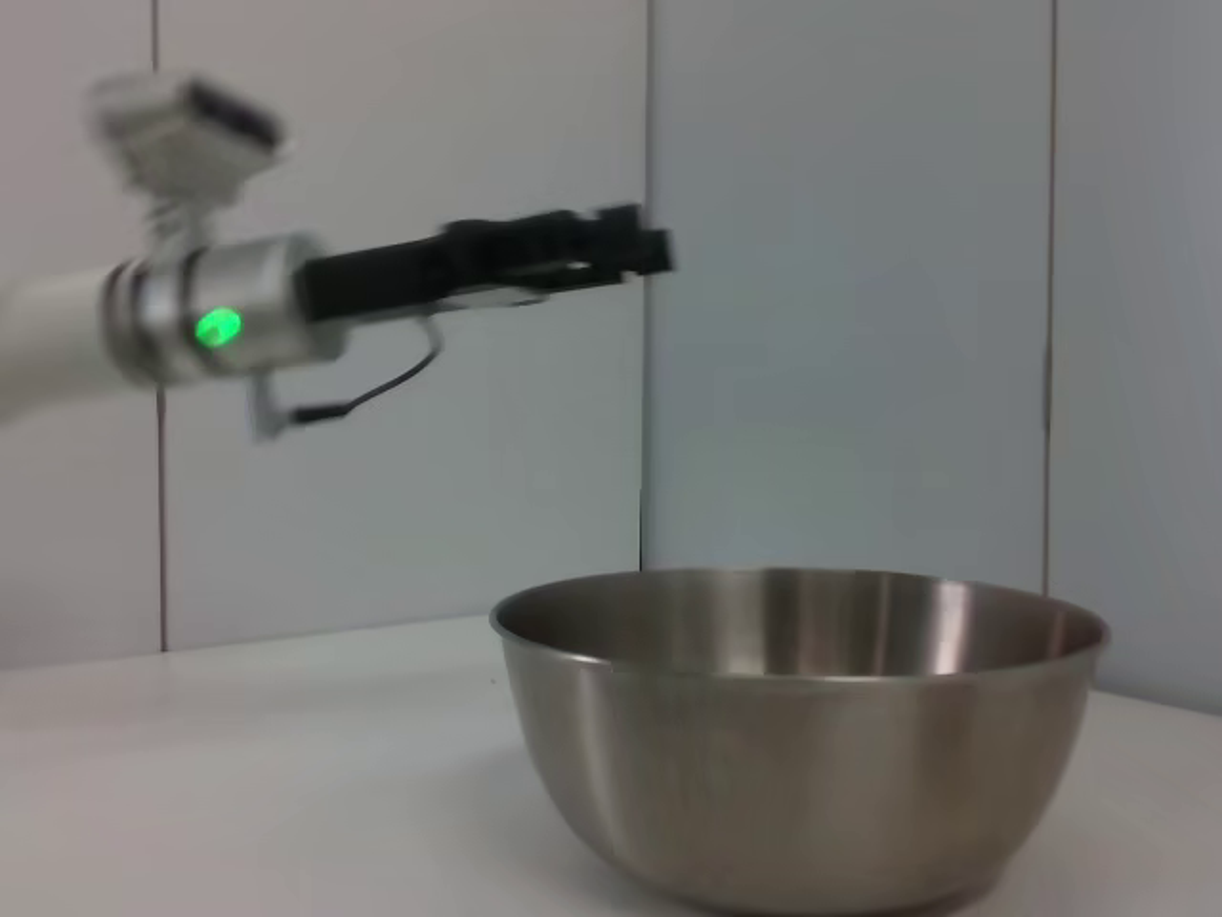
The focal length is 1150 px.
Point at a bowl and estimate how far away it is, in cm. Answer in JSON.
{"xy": [766, 740], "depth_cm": 35.6}
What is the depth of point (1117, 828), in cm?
48.8
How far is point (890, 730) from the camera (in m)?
0.352
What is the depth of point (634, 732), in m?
0.373
